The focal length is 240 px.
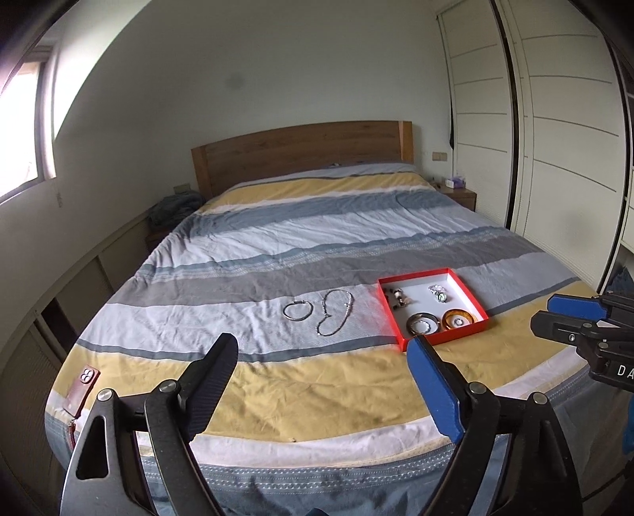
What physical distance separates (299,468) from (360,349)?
0.254 meters

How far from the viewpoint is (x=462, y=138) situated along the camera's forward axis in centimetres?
175.3

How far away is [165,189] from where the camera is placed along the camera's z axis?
1.829 m

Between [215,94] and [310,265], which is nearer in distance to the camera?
[310,265]

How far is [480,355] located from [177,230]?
54.32 inches

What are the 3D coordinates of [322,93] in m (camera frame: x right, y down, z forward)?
(0.001, -1.440, 1.624)

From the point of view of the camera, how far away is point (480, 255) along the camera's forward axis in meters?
0.693

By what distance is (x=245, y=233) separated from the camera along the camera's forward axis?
1046 millimetres

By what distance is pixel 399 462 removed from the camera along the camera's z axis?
24.8 cm

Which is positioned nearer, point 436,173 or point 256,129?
point 256,129

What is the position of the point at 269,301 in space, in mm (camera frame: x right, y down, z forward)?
(-136, 81, 616)

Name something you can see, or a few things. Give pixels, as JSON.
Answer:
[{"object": "reddish case", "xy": [83, 387]}, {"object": "amber bangle", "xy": [459, 319]}, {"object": "chain necklace", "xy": [335, 311]}, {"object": "dark bangle", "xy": [423, 322]}, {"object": "silver bangle", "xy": [298, 311]}]

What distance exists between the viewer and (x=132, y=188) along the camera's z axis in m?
1.423

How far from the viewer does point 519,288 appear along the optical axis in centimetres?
52.0

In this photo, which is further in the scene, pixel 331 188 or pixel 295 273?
pixel 331 188

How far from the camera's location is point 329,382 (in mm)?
396

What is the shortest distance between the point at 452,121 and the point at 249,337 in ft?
8.051

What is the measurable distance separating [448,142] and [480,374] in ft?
7.536
